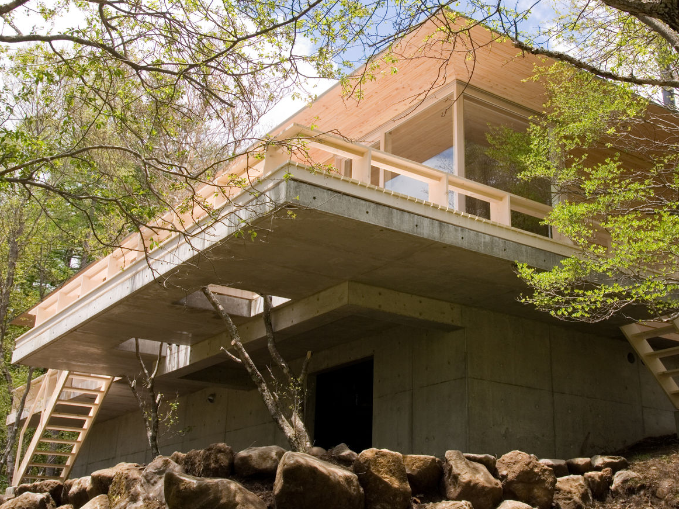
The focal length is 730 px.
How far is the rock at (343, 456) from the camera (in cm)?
721.1
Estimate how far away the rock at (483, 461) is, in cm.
730.1
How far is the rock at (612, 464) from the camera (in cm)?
796.5
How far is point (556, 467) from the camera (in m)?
7.773
